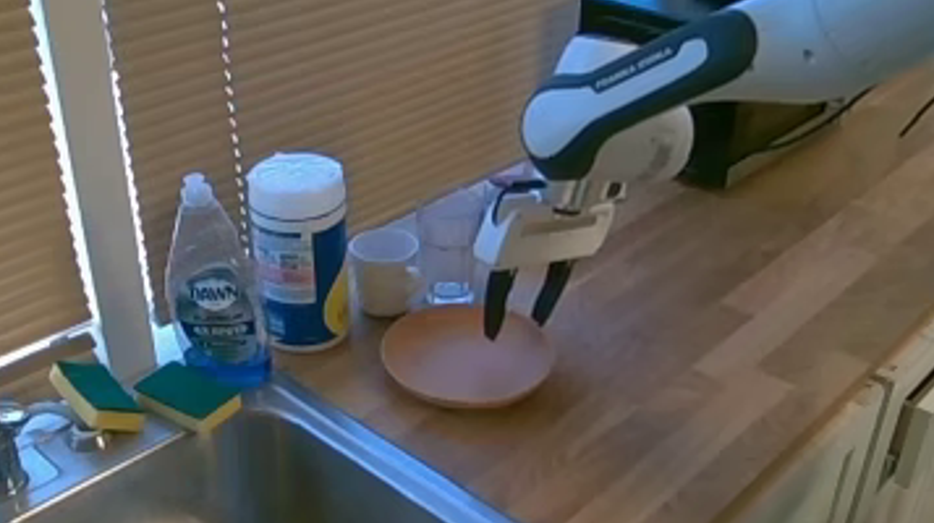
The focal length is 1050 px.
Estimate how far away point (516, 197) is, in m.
1.099
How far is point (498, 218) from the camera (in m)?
1.093
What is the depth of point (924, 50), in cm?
78.9
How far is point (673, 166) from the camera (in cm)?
102.5
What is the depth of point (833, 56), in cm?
81.5
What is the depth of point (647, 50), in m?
0.902
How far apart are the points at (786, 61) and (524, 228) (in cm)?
34.9
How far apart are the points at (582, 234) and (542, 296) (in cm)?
9.2
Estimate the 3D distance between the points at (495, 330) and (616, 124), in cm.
32.7
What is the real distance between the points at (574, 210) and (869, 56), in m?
0.390
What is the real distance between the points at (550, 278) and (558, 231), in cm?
8.5
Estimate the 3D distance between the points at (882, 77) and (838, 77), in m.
0.034
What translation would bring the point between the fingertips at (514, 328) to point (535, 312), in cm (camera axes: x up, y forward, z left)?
1.8, 2.7, -2.8
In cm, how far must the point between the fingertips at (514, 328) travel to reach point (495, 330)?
5.0
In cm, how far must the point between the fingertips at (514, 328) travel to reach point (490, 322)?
5.1
